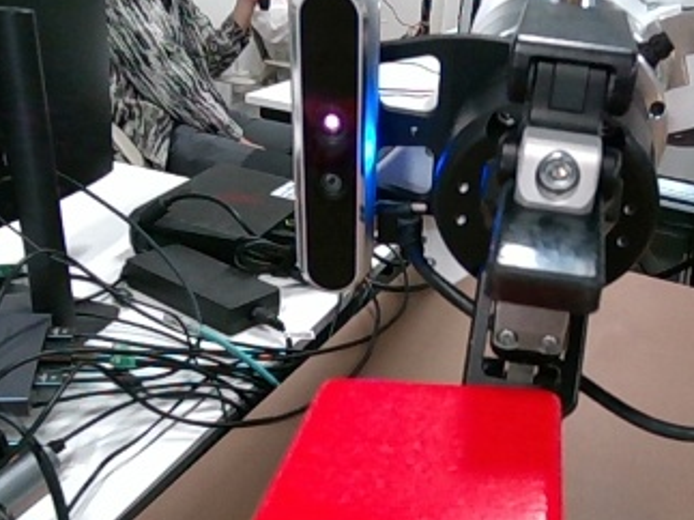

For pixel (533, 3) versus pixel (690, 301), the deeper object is pixel (690, 301).
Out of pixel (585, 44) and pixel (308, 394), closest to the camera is pixel (585, 44).
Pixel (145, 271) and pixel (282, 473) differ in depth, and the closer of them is pixel (282, 473).
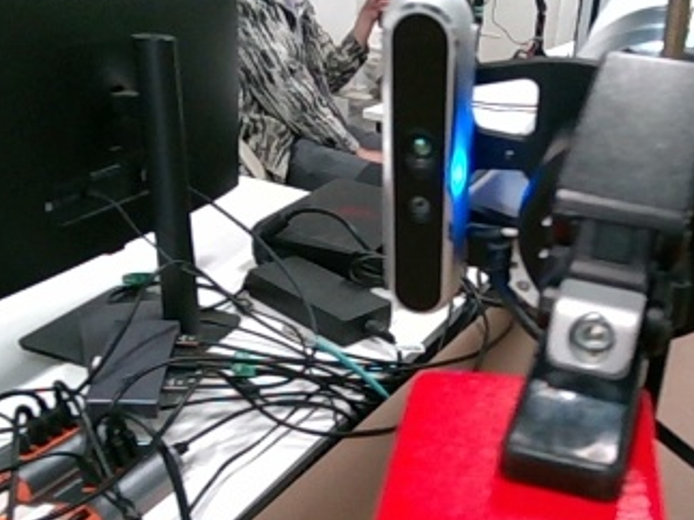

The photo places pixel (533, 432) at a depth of 6.1 inches.
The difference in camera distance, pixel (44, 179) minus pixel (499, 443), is 26.5 inches.
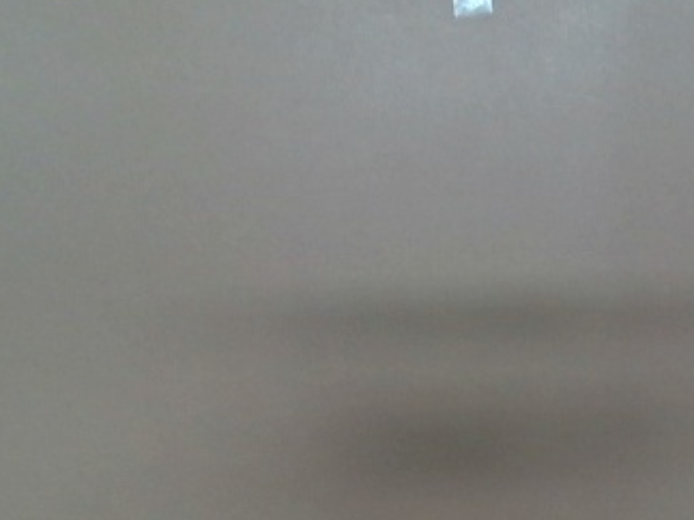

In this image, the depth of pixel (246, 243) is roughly 22.6 inches.
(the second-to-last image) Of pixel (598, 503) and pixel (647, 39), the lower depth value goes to pixel (598, 503).
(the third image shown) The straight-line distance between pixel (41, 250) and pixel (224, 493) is 8.3 inches.
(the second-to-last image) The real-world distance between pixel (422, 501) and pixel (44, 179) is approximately 29.7 inches.
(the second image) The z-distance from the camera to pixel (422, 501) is 6.3 inches.
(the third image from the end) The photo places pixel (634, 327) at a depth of 41.6 inches.
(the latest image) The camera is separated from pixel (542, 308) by 21.3 inches.
